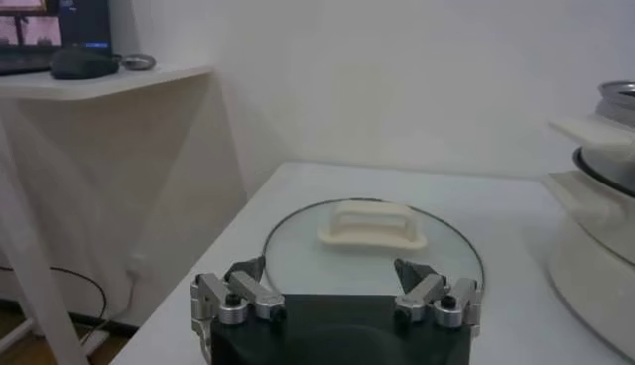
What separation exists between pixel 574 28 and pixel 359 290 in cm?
56.8

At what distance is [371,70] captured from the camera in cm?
63.9

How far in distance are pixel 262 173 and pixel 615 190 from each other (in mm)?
638

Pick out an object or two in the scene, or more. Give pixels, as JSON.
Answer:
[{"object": "glass lid", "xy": [298, 248]}]

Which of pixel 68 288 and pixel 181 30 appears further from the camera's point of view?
pixel 68 288

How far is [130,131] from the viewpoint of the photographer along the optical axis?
0.815 m

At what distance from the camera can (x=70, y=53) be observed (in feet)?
1.573

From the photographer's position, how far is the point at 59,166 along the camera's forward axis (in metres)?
0.912

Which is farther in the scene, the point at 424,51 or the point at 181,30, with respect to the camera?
the point at 181,30

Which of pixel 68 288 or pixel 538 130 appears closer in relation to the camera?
pixel 538 130

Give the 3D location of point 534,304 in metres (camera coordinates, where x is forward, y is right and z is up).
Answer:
(0.356, 0.237, -0.132)

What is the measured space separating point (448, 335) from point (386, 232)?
0.279m

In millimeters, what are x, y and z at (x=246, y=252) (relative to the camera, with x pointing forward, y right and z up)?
(441, -98, -93)

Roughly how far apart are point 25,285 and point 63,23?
0.730 m

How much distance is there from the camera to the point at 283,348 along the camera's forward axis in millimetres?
124

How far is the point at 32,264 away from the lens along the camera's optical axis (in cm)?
92.2

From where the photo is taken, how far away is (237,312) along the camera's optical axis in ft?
0.462

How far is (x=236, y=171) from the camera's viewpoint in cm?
79.4
